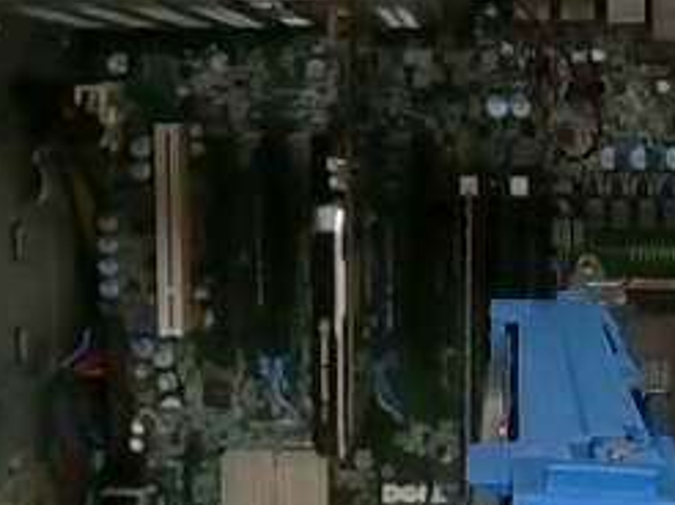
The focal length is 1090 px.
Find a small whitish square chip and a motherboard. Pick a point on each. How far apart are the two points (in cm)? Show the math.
Small whitish square chip: pixel (270, 489), depth ≈ 45.5 cm
Motherboard: pixel (489, 141), depth ≈ 44.5 cm
Offset across the image ≈ 17.1 cm
Depth offset = 45.5 - 44.5 = 1.0 cm
Distance = √(offset across the image² + depth offset²) = √(17.1² + 1.0²) = 17.1 cm
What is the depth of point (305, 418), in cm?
45.6
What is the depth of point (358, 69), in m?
0.443
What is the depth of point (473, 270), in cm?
44.7
